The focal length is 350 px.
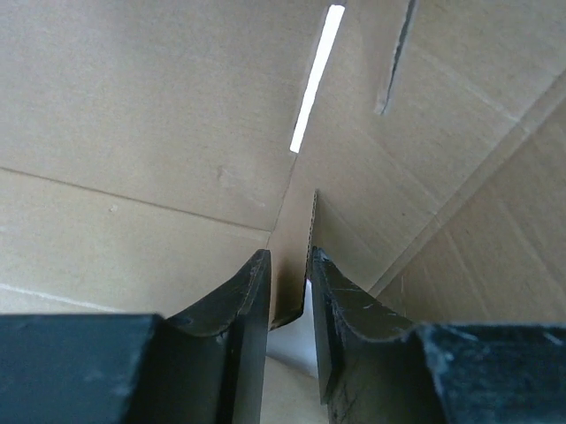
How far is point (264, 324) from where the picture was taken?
0.12 m

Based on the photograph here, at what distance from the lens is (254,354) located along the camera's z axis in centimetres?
8.8

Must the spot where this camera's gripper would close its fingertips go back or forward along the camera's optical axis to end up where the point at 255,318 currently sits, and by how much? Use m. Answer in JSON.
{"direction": "back", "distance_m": 0.060}

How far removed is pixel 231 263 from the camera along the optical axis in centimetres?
19.5

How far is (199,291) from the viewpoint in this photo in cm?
18.8

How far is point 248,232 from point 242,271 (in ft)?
0.28

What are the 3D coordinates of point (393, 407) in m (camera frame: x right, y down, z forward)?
(0.013, 0.023, 0.040)

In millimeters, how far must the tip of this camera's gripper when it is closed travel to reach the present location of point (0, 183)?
162

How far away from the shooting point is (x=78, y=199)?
7.69 inches

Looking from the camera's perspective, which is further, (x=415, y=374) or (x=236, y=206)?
(x=236, y=206)

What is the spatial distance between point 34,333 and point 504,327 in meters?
0.05

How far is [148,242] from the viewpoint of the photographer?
0.638ft

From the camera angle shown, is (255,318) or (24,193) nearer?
(255,318)

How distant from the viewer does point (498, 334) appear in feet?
0.11

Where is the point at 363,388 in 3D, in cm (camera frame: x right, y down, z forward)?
(1.2, 2.9, 5.6)

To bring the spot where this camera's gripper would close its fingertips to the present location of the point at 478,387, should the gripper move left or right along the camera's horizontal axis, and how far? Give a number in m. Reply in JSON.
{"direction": "right", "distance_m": 0.016}

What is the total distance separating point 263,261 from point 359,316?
2.13 inches

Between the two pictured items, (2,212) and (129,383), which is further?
(2,212)

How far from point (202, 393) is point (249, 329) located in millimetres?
27

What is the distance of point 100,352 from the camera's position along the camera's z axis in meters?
0.03

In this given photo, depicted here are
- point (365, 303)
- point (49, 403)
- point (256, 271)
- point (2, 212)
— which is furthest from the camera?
point (2, 212)

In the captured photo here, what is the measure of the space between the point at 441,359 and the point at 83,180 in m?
0.21

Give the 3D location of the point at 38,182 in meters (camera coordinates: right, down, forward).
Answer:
(-0.140, -0.017, 0.192)

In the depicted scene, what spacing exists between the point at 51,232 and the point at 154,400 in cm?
19.2

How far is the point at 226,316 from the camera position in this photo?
0.08 m

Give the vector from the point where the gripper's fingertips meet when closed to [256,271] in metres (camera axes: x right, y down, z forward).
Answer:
(-0.011, 0.000, -0.036)

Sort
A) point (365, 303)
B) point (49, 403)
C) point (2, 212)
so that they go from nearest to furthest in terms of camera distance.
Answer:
point (49, 403) < point (365, 303) < point (2, 212)
